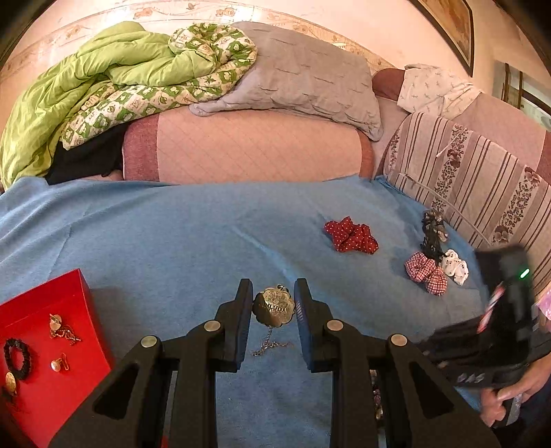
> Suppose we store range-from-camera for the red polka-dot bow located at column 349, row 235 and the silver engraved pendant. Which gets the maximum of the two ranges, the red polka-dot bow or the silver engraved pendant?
the red polka-dot bow
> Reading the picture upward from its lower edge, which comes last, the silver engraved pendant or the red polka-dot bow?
the red polka-dot bow
